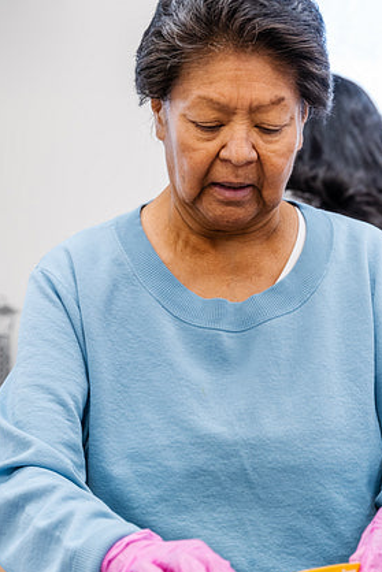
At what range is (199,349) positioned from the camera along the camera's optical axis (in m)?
1.22

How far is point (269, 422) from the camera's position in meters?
1.19

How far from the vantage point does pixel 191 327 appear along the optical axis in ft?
4.03

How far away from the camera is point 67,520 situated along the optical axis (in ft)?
3.21

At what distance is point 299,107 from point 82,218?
1487 millimetres

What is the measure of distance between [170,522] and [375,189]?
1.23 metres

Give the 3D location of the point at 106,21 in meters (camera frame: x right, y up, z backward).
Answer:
(-0.22, 0.68, -2.63)

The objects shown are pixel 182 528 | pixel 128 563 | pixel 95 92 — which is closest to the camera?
pixel 128 563

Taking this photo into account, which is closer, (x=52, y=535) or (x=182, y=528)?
(x=52, y=535)

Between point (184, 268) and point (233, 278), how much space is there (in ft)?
0.21

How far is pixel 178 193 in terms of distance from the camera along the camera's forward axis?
1.23m

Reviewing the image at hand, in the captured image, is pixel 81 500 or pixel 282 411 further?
pixel 282 411

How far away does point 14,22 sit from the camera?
263cm

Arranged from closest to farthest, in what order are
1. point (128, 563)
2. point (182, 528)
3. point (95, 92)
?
point (128, 563) → point (182, 528) → point (95, 92)

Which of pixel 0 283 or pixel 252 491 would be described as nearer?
pixel 252 491

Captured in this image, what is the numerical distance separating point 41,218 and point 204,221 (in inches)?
57.2

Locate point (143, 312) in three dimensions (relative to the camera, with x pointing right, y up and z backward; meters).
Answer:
(-0.06, -0.03, -1.24)

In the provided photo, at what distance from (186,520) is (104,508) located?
0.18m

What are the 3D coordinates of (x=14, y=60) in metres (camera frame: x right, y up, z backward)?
(-0.46, 0.58, -2.63)

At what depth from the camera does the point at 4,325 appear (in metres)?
2.56

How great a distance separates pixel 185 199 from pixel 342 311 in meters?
0.24

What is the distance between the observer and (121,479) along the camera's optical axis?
117cm

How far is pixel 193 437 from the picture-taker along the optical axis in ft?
3.86
